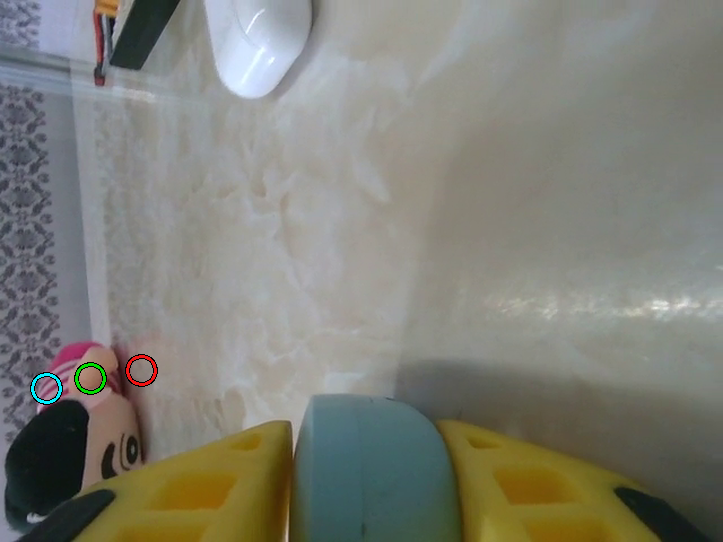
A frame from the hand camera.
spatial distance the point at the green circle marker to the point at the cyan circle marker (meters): 0.045
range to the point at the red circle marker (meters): 0.363
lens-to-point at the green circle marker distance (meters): 0.388
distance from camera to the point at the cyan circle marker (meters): 0.393
